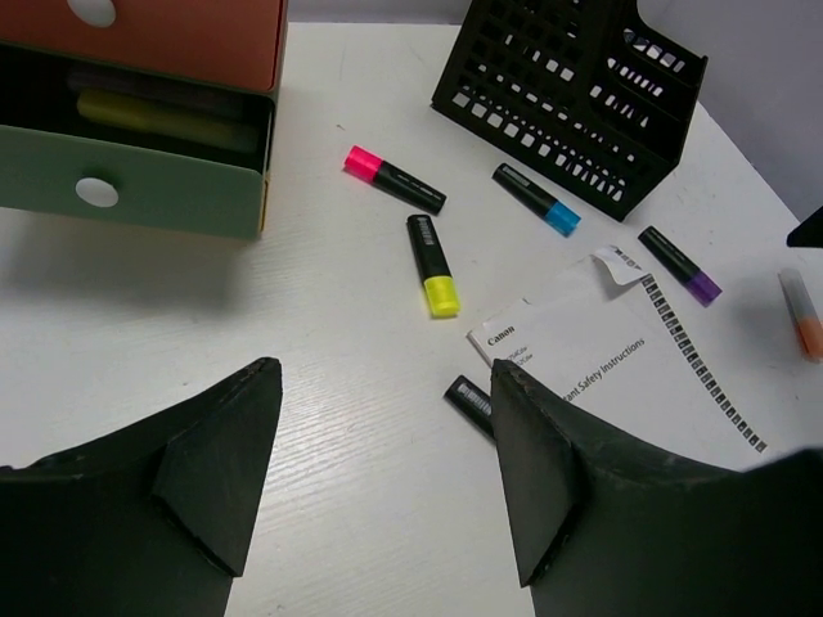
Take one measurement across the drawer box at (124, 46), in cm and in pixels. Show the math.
True size ≈ 13.6 cm
Edges: (34, 46), (280, 46)
Size in pixels = 280 − 34 = 246 px
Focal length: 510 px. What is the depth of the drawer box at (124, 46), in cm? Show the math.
Depth = focal length × true size / size in pixels = 510 × 13.6 / 246 = 28.2 cm
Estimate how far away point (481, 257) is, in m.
0.49
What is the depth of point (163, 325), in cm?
37.7
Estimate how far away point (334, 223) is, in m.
0.47
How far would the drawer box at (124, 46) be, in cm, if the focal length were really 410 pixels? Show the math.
Depth = focal length × true size / size in pixels = 410 × 13.6 / 246 = 22.7 cm
